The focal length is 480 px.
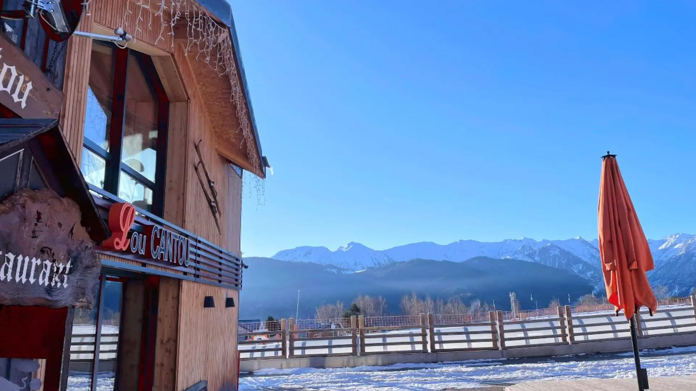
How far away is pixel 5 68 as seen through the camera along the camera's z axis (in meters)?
2.45

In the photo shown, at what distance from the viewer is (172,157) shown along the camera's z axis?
600 centimetres

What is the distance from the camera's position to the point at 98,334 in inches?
171

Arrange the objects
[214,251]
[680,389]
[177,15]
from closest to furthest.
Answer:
[177,15]
[680,389]
[214,251]

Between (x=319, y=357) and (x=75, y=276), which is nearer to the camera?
(x=75, y=276)

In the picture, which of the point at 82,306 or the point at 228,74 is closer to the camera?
the point at 82,306

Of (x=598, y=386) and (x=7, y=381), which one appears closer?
(x=7, y=381)

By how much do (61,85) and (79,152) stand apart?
52 centimetres

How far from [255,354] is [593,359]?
1247 centimetres

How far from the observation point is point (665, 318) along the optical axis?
14516 millimetres

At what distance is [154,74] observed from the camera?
5.79 m

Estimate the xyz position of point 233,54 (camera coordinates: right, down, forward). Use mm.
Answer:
(-1396, -1724, 5871)

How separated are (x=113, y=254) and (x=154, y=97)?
2683mm

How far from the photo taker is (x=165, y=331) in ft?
17.7

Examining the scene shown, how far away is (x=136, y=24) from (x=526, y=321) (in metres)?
9.85

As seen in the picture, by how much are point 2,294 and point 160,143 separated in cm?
461

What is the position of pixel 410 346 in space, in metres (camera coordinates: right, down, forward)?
(2.43, 5.88, 18.67)

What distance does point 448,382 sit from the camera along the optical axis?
917cm

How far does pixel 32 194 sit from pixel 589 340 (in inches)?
589

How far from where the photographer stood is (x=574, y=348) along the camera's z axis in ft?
44.1

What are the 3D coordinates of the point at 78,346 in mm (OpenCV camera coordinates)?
(-2291, 1285, 4094)

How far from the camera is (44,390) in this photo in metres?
1.87

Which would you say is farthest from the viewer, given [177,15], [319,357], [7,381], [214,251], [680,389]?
[319,357]
